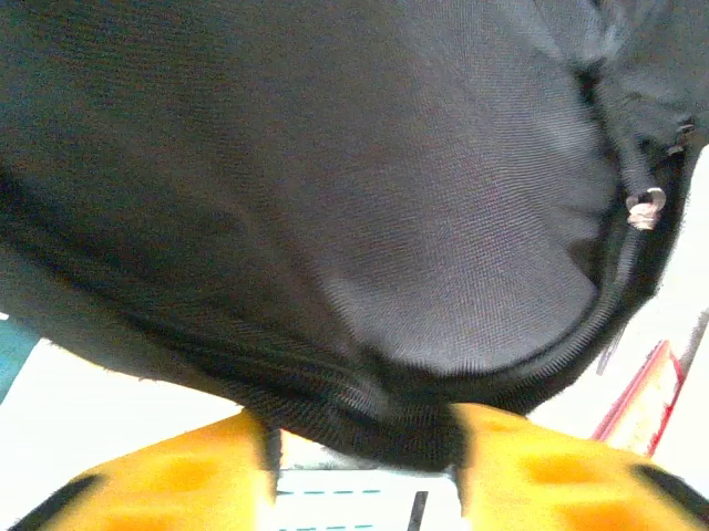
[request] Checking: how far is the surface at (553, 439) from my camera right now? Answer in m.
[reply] About 0.072 m
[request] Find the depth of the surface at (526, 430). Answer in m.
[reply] About 0.075 m
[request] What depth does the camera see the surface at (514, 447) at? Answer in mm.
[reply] About 71 mm
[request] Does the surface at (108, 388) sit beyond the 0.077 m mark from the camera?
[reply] Yes
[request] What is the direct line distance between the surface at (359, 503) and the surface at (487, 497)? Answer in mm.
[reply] About 233 mm
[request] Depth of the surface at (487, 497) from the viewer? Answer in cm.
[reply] About 6.5 cm
